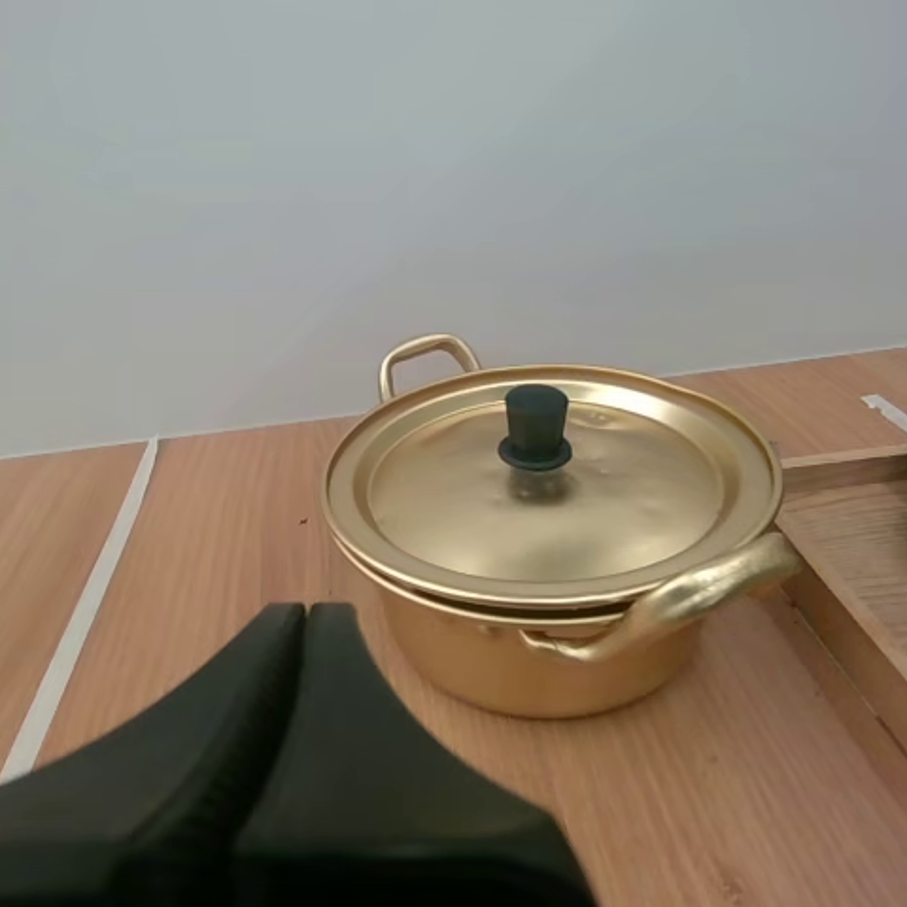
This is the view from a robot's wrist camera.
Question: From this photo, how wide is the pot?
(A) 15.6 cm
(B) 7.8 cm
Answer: A

